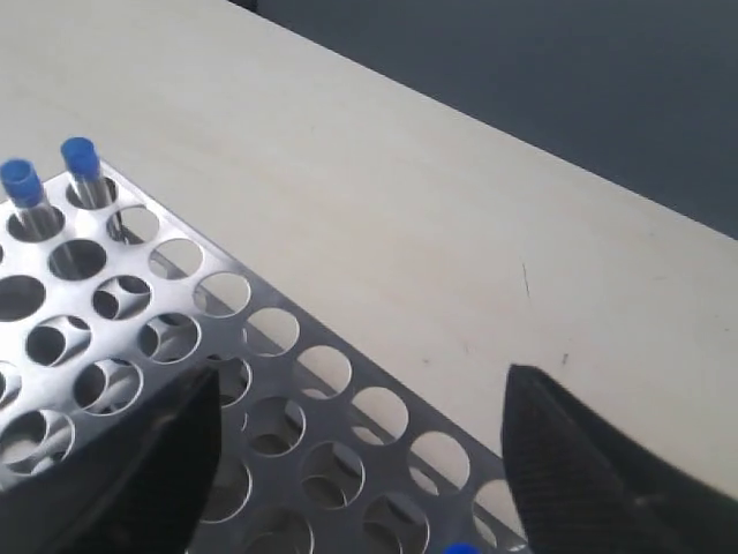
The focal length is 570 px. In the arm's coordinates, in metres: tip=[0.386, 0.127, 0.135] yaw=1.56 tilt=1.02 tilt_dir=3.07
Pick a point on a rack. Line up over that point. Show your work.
Rack: at (302, 344)
Where the gripper would land: (333, 506)
Offset right in the picture ≈ -0.014 m
Offset up in the picture ≈ 0.059 m
Picture right, in the arm's axes = (cos(yaw), sin(yaw)) = (cos(1.56), sin(1.56)) = (0.011, 1.000)
Picture up, in the arm's axes = (-sin(yaw), cos(yaw)) = (-1.000, 0.011)
Move = offset right × picture right + offset up × picture up = -0.014 × (0.011, 1.000) + 0.059 × (-1.000, 0.011) = (-0.059, -0.013) m
Target = tip + move = (0.386, 0.127) + (-0.059, -0.013) = (0.327, 0.114) m
Length of the move = √((-0.059)² + (-0.013)²) = 0.060 m
Lined up already (within 0.02 m)? 0.060 ≥ 0.02, so no
